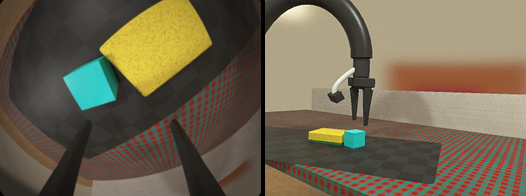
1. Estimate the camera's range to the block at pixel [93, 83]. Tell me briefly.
Roughly 8.4 centimeters.
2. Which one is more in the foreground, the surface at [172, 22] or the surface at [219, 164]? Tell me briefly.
It's the surface at [172, 22].
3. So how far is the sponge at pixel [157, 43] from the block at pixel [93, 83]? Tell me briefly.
About 6.8 centimeters, straight-line.
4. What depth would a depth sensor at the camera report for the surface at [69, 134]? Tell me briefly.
That's 17.8 centimeters.
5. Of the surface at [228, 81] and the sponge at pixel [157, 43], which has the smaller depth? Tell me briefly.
the sponge at pixel [157, 43]
